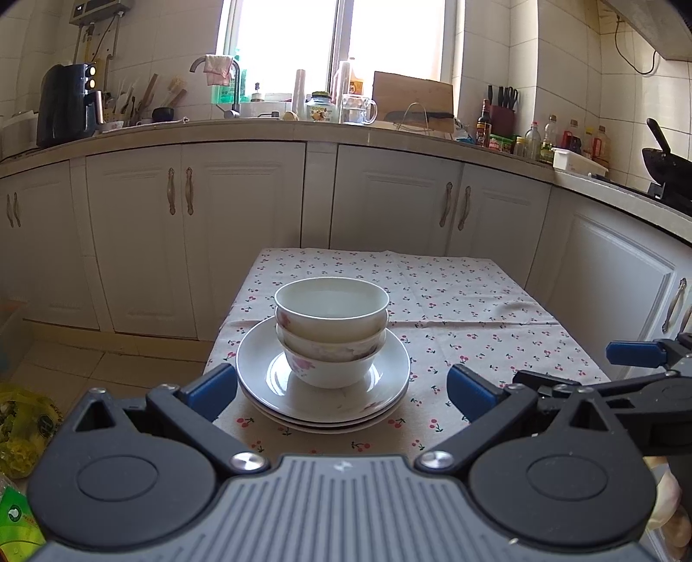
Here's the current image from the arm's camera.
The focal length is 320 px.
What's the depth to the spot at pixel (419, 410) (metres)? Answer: 0.32 metres
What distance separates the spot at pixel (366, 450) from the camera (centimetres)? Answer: 27 centimetres
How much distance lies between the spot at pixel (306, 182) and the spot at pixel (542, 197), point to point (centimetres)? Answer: 80 centimetres
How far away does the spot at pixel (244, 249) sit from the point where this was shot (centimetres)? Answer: 94 centimetres
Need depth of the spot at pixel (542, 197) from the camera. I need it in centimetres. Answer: 93 centimetres
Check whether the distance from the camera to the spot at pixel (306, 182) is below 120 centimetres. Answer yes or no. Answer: Yes
